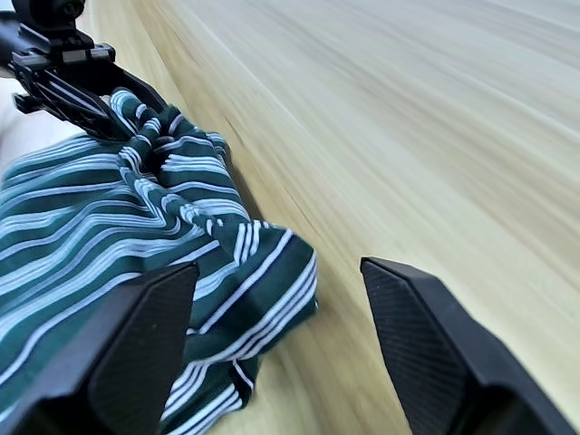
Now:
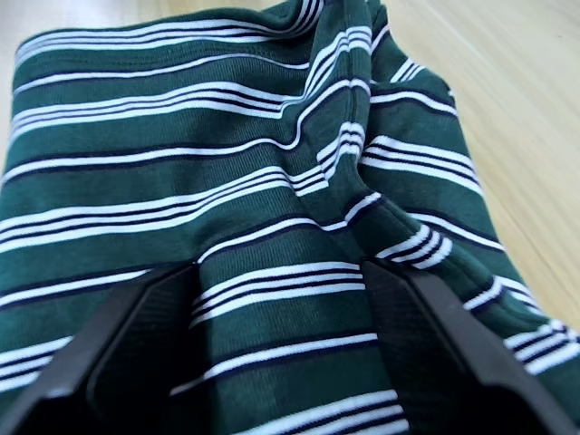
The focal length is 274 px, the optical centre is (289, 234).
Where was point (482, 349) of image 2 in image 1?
on the gripper
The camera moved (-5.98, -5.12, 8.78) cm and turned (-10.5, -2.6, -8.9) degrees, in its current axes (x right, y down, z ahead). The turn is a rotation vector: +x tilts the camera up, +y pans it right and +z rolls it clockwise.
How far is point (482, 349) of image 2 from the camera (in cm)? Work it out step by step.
Match in image 1: it moves with the camera, so can't triangulate
Depth: about 5.4 cm
